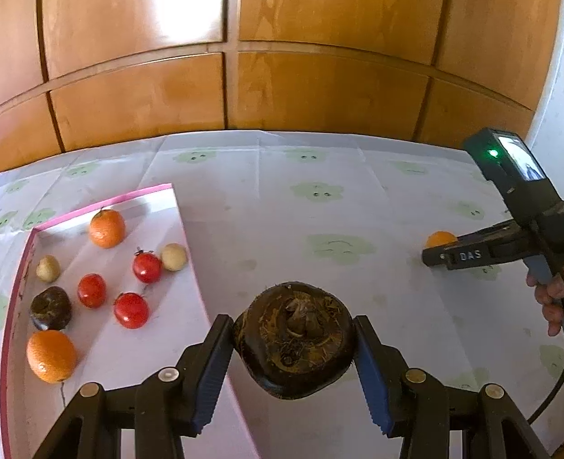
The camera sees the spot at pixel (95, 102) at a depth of 402mm.
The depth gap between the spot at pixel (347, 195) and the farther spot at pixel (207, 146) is 75mm.
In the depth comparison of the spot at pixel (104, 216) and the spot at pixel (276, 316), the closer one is the spot at pixel (276, 316).
